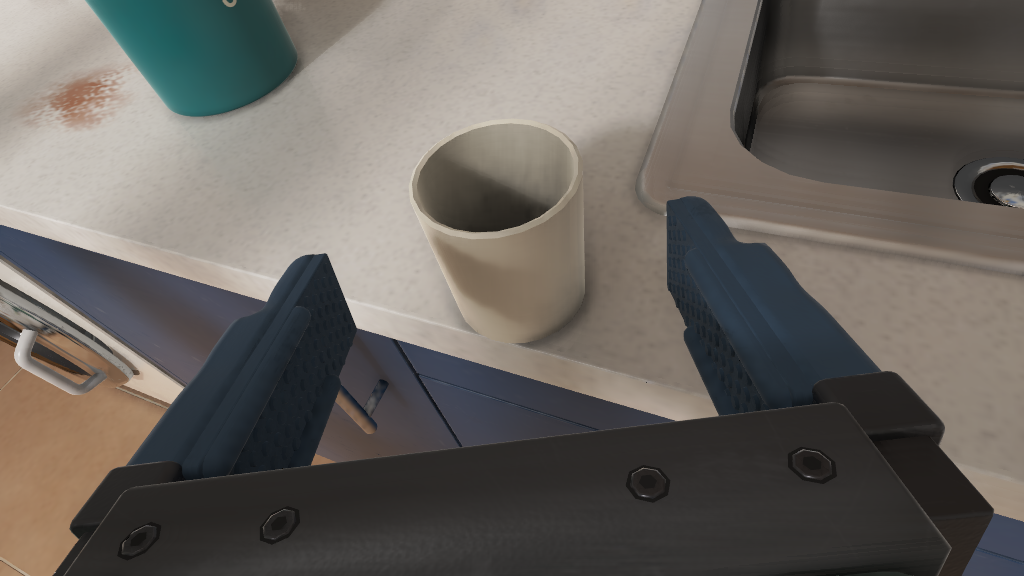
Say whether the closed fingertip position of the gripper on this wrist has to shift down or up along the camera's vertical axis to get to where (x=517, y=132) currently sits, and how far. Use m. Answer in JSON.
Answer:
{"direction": "up", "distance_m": 0.056}

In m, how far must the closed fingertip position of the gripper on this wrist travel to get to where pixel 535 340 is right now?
0.082

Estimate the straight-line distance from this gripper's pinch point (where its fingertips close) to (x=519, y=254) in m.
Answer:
0.029

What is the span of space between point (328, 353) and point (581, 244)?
108mm

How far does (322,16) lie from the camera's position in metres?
0.453

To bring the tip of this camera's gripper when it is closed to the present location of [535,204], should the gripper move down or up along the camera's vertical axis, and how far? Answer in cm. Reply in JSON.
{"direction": "up", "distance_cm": 3.2}

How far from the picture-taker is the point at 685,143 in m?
0.286

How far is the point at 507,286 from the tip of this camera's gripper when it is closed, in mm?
41

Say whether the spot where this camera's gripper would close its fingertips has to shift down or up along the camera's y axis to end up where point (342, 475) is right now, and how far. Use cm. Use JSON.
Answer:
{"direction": "down", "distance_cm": 2.9}

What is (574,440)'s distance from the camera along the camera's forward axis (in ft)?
0.216

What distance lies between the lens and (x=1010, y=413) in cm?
18.3

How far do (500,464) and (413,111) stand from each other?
0.320m

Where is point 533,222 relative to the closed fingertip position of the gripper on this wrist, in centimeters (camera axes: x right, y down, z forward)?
(1.0, -1.6, 2.0)

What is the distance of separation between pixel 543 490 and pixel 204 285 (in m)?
0.478

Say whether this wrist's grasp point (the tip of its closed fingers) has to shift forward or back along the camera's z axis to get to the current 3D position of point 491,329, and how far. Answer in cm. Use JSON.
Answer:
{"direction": "forward", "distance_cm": 7.1}

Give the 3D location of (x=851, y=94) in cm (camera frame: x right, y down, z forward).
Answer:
(35.2, -20.0, 54.7)

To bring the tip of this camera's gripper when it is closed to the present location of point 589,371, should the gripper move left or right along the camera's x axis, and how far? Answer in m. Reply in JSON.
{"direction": "right", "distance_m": 0.036}

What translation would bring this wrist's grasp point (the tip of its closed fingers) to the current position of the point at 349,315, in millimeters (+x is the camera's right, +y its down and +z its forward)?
(-46, 14, 6)

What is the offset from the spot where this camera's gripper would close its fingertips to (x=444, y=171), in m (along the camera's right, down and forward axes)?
(-0.024, -0.042, 0.060)

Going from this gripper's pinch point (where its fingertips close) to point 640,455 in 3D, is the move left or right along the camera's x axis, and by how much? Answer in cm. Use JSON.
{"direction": "right", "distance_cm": 1.8}
